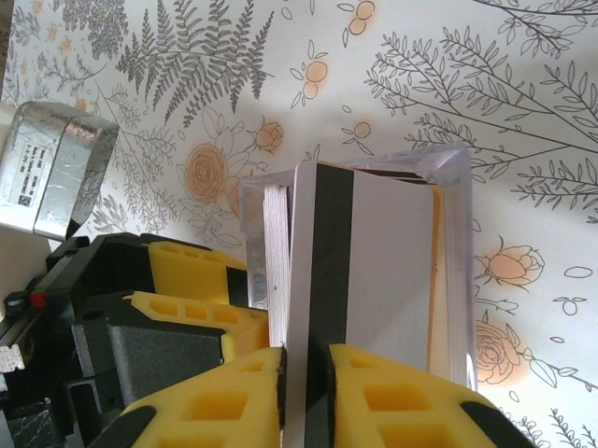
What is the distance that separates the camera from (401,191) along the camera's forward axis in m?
0.118

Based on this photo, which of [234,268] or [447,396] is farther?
[234,268]

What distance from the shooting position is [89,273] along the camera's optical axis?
15.2 cm

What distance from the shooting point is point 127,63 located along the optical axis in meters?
0.286

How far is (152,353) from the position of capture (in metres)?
0.120

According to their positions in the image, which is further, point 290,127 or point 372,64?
point 290,127

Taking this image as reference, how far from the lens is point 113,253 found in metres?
0.176

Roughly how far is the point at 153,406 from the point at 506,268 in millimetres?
141

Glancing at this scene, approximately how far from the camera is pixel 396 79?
171mm

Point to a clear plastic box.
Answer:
(450, 177)

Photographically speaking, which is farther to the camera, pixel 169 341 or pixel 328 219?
pixel 169 341

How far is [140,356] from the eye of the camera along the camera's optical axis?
119 mm

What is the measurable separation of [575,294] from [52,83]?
1.451 feet

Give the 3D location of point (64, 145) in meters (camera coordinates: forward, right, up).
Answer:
(0.119, -0.078, 0.026)

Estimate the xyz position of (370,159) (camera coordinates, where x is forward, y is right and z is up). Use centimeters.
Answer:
(18.0, 3.4, 3.2)

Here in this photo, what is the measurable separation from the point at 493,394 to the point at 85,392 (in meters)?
0.160

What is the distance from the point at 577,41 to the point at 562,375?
0.127m

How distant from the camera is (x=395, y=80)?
0.563ft
